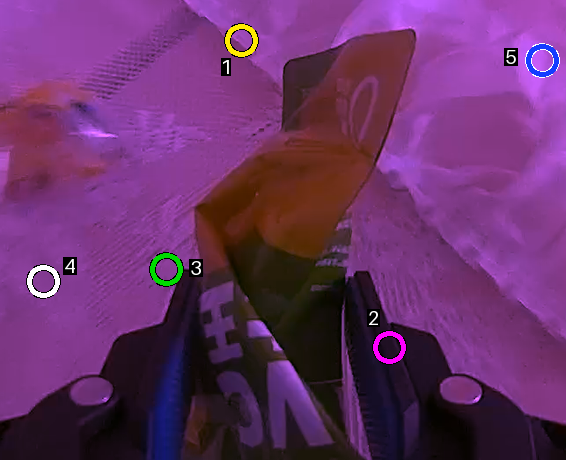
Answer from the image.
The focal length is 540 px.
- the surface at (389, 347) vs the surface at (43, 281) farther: the surface at (43, 281)
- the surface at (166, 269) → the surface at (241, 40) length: 4 inches
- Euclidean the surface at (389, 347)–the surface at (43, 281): 5 inches
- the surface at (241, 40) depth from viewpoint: 8 inches
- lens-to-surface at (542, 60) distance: 7 inches
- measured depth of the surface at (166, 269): 7 inches
